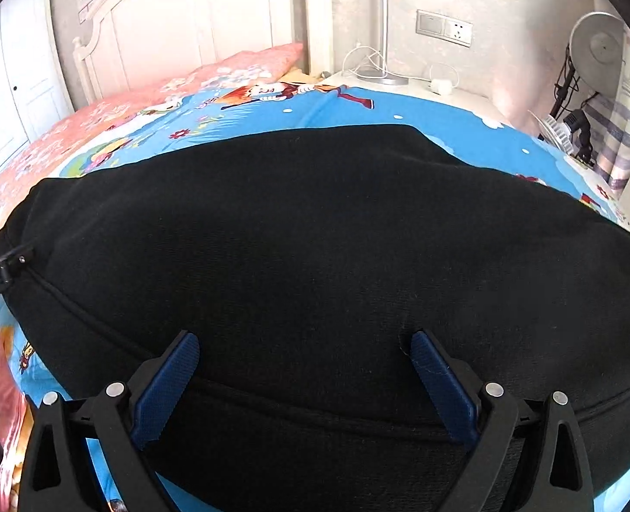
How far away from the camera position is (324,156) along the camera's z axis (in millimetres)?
198

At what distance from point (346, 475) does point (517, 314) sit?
0.12m

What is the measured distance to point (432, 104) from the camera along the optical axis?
365mm

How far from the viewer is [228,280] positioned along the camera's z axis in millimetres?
130

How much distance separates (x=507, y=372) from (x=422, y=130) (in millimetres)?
291

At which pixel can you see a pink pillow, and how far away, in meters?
(257, 68), 0.543 meters

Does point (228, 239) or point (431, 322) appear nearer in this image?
point (431, 322)

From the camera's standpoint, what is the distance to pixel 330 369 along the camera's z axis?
10.2cm

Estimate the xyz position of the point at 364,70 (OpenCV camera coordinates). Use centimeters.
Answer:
(15.0, -54.4, 63.4)

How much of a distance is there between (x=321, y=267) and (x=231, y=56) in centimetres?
84.3

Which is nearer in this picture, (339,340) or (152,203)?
(339,340)

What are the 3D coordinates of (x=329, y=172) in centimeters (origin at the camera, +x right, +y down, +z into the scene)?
(1.1, -6.0, 18.7)

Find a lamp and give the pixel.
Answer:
(384, 27)

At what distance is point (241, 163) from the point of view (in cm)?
19.5

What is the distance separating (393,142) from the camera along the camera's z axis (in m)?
0.20

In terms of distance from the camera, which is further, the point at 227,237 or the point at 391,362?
the point at 227,237

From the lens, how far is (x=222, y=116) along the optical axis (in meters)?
0.34

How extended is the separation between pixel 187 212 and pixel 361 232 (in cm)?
11.2

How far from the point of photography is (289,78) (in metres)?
0.60

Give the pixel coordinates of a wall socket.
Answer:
[445,29]
